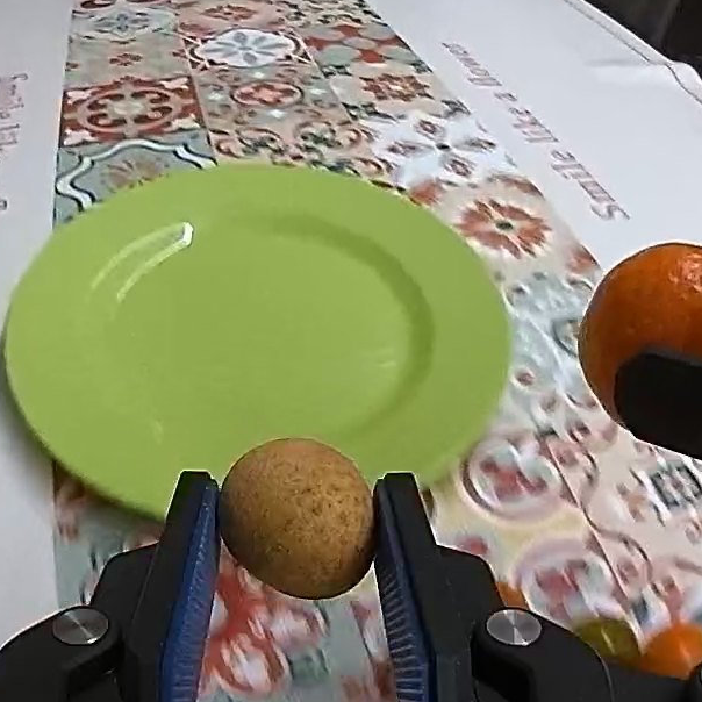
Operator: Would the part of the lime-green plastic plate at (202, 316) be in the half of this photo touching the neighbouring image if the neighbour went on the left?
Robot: yes
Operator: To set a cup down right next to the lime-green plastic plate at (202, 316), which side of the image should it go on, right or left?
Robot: left
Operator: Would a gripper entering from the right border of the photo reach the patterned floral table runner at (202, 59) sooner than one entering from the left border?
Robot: no
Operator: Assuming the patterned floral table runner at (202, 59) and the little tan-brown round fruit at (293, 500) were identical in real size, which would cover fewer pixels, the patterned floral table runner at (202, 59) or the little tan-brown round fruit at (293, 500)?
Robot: the patterned floral table runner
